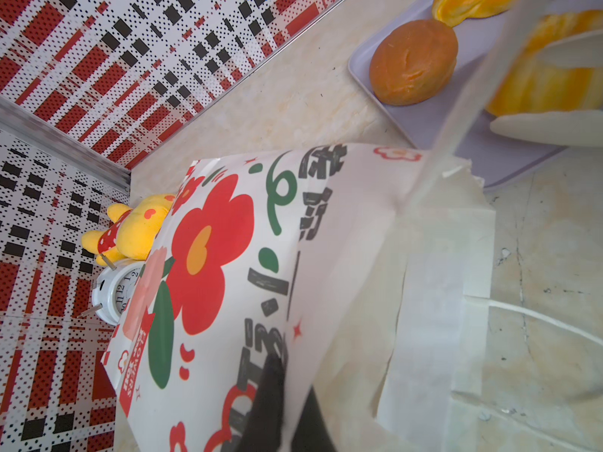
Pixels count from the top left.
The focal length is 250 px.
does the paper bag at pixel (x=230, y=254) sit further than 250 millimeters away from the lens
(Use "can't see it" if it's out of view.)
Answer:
no
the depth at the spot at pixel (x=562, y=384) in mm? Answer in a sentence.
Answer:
The spot at pixel (x=562, y=384) has a depth from the camera of 188 millimeters.
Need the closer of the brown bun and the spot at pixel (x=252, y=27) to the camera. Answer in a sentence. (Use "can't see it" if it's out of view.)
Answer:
Between the brown bun and the spot at pixel (x=252, y=27), the one closer to the camera is the brown bun.
